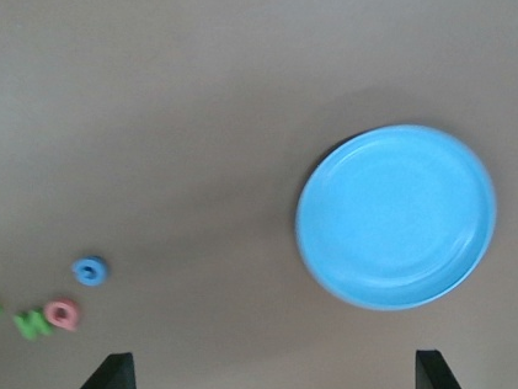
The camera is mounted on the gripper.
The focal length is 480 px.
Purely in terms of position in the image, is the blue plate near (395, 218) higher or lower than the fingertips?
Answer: Higher
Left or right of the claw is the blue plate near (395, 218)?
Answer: Right
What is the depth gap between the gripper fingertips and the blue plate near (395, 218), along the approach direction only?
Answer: 0.335 metres
